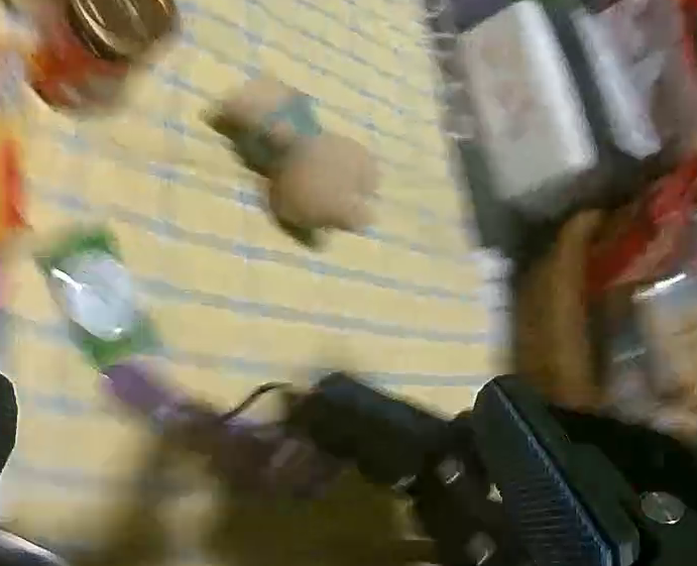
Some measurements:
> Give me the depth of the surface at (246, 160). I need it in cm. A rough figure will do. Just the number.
32
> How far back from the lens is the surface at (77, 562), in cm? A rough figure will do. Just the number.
20
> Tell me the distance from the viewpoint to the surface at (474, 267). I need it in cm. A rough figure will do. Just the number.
45
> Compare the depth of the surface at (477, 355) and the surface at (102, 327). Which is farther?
surface at (477, 355)
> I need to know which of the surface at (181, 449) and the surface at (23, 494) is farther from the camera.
surface at (181, 449)
